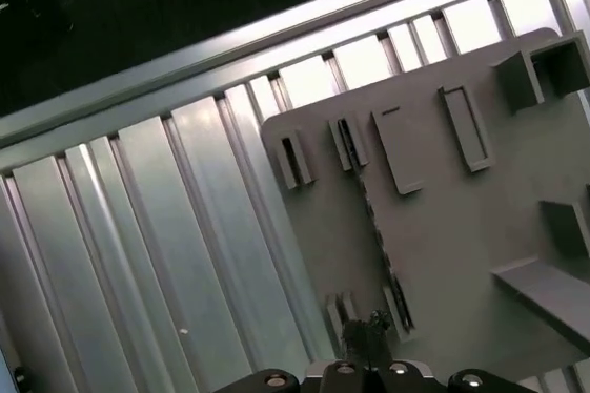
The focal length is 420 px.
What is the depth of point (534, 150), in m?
0.272
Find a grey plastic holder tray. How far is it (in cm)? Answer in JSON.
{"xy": [473, 149], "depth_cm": 26.4}
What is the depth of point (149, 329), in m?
0.284
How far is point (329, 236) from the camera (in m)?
0.276
